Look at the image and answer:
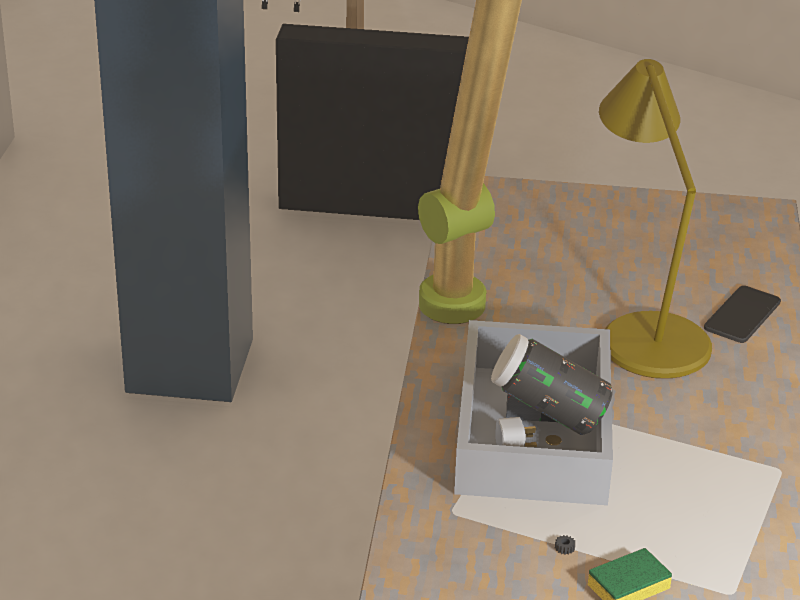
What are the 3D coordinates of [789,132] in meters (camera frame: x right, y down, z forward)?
(1.141, -0.491, 5.101)

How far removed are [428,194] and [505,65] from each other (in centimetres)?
25.6

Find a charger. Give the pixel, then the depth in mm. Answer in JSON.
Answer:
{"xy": [513, 432], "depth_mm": 2321}

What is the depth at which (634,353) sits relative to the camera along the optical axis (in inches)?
99.46

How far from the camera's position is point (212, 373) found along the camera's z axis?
3.883 meters

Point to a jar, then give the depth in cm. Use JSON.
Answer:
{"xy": [552, 384], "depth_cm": 226.3}

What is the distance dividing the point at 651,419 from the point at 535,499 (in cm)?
25.0

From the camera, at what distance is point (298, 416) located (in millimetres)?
3888

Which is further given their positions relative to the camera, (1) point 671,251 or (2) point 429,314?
(1) point 671,251

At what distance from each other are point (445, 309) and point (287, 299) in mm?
1728

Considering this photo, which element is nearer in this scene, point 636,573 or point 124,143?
point 636,573

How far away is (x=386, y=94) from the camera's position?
443.3cm

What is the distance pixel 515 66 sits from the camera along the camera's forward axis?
5435 millimetres

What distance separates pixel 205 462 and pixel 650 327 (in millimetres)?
1435

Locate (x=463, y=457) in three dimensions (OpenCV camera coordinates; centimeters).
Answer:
(8.2, 20.3, 224.2)

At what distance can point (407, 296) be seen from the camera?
4.312 meters

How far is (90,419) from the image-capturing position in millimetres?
3861

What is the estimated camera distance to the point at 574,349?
8.140 feet

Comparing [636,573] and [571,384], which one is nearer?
[636,573]
